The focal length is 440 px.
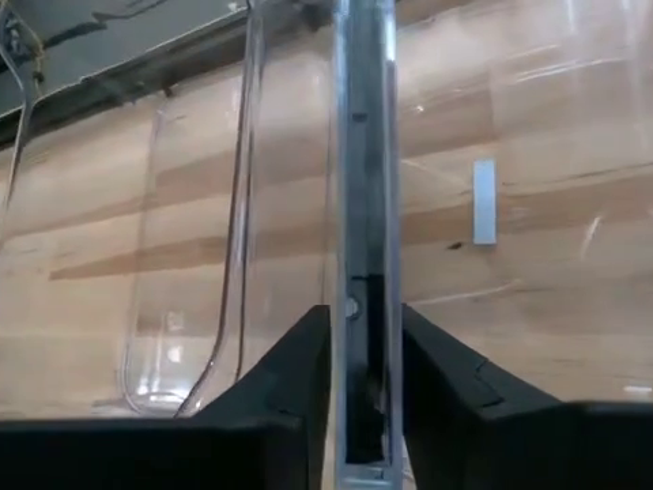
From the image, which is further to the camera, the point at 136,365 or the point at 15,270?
the point at 15,270

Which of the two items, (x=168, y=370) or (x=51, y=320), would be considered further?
(x=51, y=320)

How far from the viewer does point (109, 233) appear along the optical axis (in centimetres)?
32.7

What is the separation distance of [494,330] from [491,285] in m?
0.02

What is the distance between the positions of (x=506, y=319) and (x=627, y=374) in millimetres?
46

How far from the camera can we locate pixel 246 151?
0.915 feet

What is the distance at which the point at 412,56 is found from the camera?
0.24 metres

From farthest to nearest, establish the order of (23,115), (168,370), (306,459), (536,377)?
(23,115), (168,370), (536,377), (306,459)

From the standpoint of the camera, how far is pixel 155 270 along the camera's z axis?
295mm

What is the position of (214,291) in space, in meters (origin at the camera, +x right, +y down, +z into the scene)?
(-0.069, 0.029, 0.267)

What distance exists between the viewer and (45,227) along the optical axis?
369 millimetres

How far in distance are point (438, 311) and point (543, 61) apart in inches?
4.93

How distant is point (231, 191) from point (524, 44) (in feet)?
0.59

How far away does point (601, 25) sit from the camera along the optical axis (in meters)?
0.20

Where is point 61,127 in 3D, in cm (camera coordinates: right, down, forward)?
(-24.0, -10.7, 38.9)

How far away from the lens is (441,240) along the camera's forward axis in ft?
0.68

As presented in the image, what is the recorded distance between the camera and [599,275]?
17.6 centimetres

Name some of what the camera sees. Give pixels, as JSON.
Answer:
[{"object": "thin glossy black jewel case", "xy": [365, 204]}]
